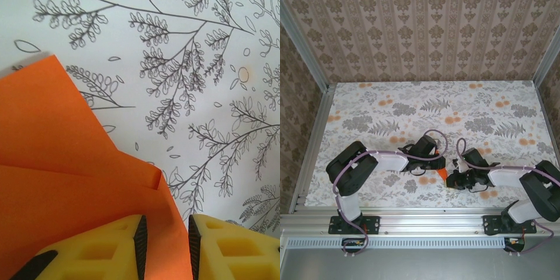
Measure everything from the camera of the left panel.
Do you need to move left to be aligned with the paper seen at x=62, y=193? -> Yes.
